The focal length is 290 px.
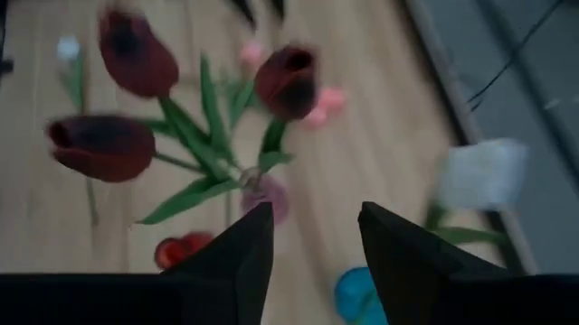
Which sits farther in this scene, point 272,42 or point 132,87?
point 272,42

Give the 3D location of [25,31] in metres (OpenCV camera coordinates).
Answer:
(-0.485, -0.242, 0.531)

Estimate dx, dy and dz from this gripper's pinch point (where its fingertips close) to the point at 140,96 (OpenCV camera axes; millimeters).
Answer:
(-90, -54, 45)

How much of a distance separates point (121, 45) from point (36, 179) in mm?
450

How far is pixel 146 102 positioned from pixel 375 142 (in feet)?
1.26

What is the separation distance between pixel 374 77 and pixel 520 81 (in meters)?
1.41

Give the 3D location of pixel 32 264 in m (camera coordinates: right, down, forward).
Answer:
(-0.367, 0.143, 0.410)

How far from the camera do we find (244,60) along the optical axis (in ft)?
1.69

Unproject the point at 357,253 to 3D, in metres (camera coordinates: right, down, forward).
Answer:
(0.093, 0.128, 0.418)

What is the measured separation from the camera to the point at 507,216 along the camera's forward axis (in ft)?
1.38

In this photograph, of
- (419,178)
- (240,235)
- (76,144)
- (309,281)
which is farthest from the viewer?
(419,178)

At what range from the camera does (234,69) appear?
1.668 ft

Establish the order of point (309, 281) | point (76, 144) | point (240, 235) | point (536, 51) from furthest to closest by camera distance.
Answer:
point (536, 51), point (309, 281), point (76, 144), point (240, 235)

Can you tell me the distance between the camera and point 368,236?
0.10 meters

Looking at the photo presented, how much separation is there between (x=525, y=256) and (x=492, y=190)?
0.37 metres

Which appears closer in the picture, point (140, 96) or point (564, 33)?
point (140, 96)

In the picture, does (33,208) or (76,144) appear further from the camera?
(33,208)

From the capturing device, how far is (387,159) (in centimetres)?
46.1

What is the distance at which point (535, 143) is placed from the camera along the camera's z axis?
1.36m

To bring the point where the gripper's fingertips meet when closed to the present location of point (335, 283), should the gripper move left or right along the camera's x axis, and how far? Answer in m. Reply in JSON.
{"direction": "right", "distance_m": 0.049}

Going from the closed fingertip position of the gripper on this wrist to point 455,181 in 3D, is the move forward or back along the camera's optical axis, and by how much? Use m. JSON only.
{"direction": "forward", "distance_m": 0.042}

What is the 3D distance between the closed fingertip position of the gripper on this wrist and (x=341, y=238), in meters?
0.33

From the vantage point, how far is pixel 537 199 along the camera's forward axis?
1.29 meters

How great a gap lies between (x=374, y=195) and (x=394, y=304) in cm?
37.6

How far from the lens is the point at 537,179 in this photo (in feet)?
4.30

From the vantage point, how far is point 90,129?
0.402 feet

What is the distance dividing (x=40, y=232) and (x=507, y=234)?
0.67m
